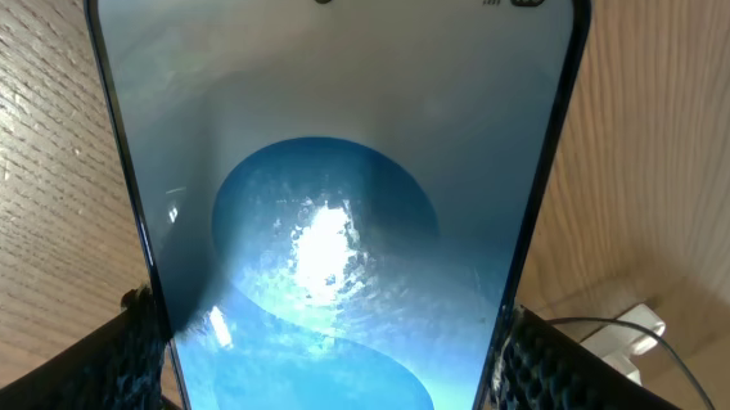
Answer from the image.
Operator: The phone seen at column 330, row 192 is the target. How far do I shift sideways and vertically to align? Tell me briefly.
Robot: The move is 0 cm to the right and 4 cm up.
